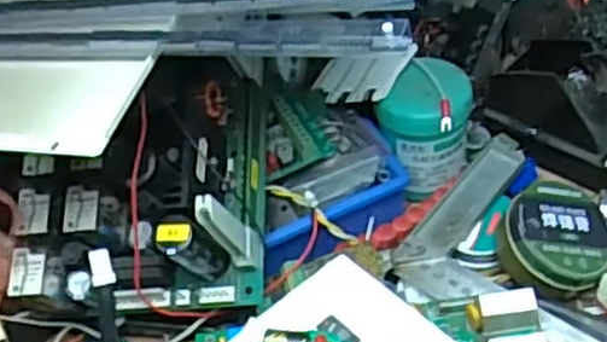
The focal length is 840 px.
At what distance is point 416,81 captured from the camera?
530 millimetres

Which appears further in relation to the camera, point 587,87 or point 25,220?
point 587,87

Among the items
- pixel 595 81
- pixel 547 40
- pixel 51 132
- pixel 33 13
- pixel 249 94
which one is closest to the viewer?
pixel 51 132

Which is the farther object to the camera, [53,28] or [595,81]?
[595,81]

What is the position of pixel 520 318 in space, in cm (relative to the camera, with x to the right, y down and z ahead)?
(11.5, 7.8, 43.2)

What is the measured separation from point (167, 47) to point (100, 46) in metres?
0.034

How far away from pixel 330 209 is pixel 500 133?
0.503ft

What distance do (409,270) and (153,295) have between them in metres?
0.146

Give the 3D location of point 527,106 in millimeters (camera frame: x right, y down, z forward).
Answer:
(154, -44, 566)

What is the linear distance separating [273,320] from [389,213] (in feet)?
0.394

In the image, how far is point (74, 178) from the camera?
0.462 metres

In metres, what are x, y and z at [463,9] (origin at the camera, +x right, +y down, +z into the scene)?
(0.111, -0.112, 0.579)

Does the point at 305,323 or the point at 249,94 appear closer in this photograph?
the point at 305,323

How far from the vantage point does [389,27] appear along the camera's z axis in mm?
332

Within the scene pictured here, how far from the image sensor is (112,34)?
391 mm

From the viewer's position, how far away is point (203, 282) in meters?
0.463

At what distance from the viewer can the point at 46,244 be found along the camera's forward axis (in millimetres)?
464

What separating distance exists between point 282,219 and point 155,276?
81mm

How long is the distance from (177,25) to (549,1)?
296 millimetres

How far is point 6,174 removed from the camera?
1.540 feet

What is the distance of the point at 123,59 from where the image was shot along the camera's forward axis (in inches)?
15.32

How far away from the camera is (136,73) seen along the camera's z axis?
38.3cm

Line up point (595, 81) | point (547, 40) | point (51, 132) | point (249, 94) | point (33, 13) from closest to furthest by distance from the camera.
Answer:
point (51, 132), point (33, 13), point (249, 94), point (595, 81), point (547, 40)
